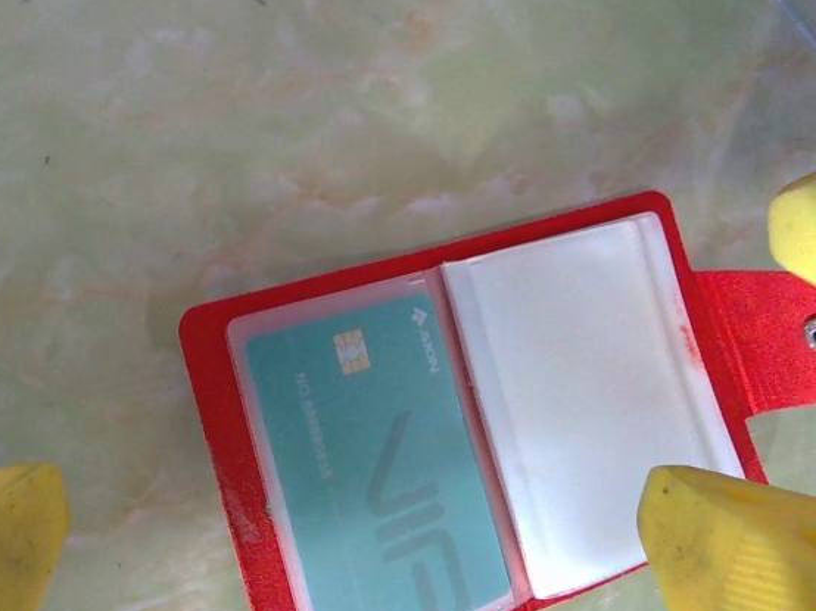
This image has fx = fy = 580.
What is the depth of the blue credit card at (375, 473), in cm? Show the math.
True size ≈ 5.3 cm
Edges: (284, 498), (471, 448)
Apparent size = √((471 − 284)² + (498 − 448)²) = 194 px
Distance from the camera = focal length × true size / apparent size = 580 × 5.3 / 194 = 15.8 cm
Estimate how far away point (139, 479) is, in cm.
15.0
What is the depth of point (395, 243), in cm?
17.3
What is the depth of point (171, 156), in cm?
16.4
